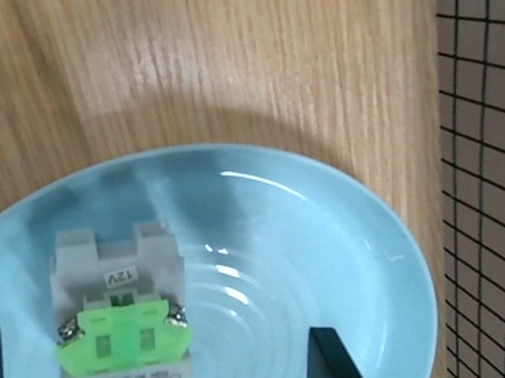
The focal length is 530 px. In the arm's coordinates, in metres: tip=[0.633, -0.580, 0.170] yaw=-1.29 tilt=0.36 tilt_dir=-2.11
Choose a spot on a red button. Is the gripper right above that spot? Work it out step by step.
Red button: pixel (120, 350)
Spot straight below the gripper: (155, 357)
Offset right in the image ~ -0.012 m
Offset up in the image ~ 0.016 m
Image right, in the arm's axes = (cos(yaw), sin(yaw)) = (cos(-1.29), sin(-1.29)) = (0.277, -0.961)
Image up, in the arm's axes = (-sin(yaw), cos(yaw)) = (0.961, 0.277)
Move = offset right * image right + offset up * image up = -0.012 * (0.277, -0.961) + 0.016 * (0.961, 0.277) = (0.012, 0.016) m
Goal = tip + move = (0.633, -0.580) + (0.012, 0.016) = (0.645, -0.564) m
Length of the move = sqrt(0.012**2 + 0.016**2) = 0.02000 m
Lined up (within 0.02 m)? 0.02000 >= 0.02, so no
